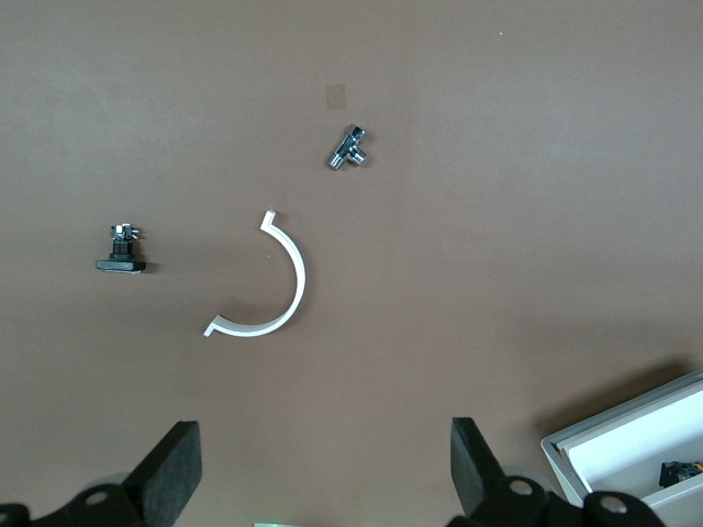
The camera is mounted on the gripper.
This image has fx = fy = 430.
depth from camera for the metal fitting at 352,147
No need to be exact. 0.53 m
How long would a straight line from the metal fitting at 352,147 to the point at 95,304 be? No need to be exact. 0.42 m
Find the distance between the point at 586,295 and the camera. No need to be exact. 0.58 m
What distance separates the point at 368,428 from the camera? No need to be exact. 0.63 m
